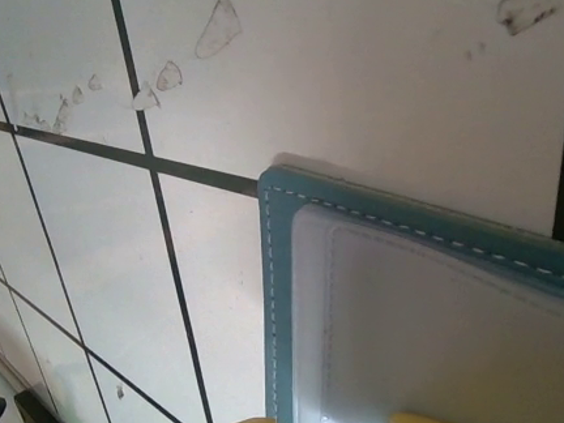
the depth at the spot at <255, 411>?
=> 0.138 metres
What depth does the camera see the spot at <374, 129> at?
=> 0.079 metres
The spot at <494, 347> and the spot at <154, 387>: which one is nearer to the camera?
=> the spot at <494, 347>
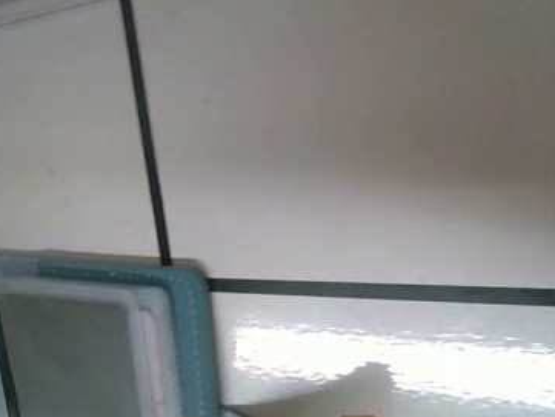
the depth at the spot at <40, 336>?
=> 0.180 metres
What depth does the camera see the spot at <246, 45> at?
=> 0.142 metres
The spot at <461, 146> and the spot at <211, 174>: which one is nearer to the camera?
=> the spot at <461, 146>
